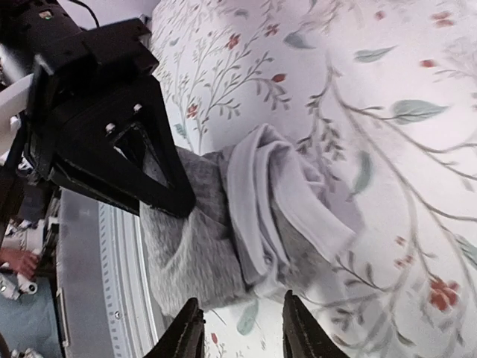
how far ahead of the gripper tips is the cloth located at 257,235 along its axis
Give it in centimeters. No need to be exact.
4 centimeters.

